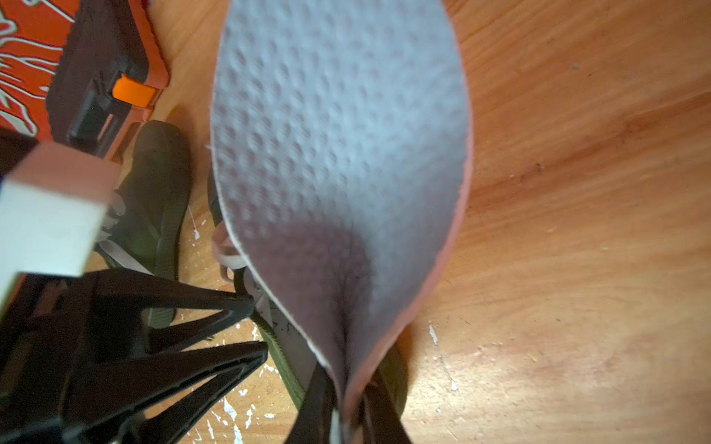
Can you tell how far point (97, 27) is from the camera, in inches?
I'd estimate 13.9 in.
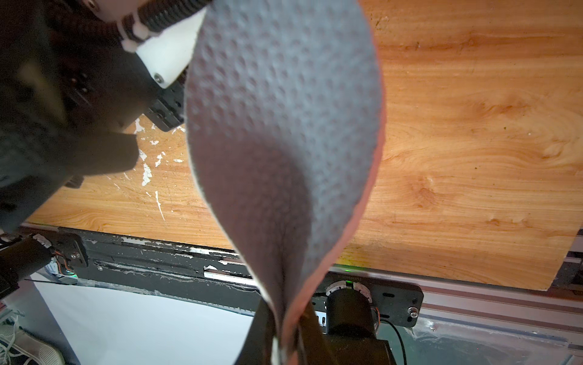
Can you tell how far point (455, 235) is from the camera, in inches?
I'd estimate 9.9 in.
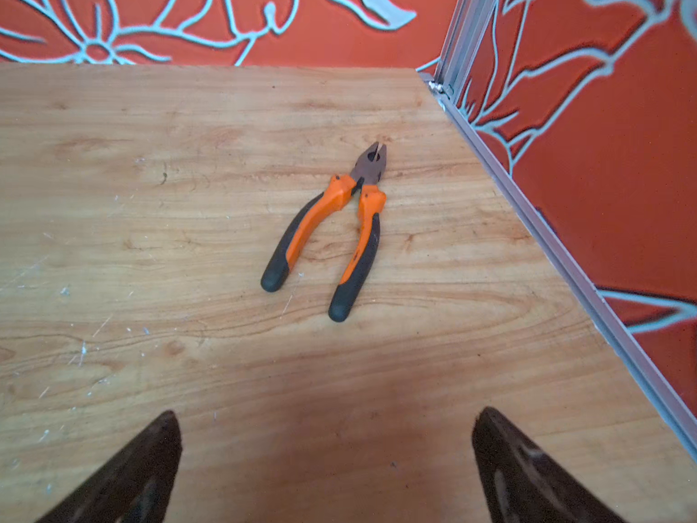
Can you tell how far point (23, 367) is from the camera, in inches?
I'd estimate 5.8 in.
